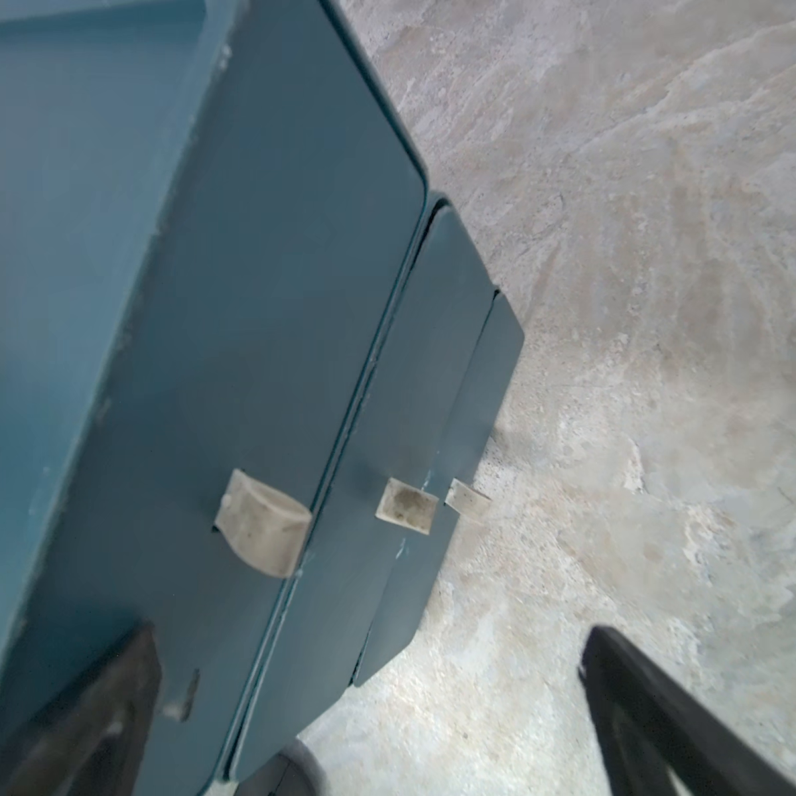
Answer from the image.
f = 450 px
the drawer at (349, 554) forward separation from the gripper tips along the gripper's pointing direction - 56 millimetres
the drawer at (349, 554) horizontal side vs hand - Left
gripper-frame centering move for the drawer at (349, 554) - Left 13 millimetres, down 28 millimetres
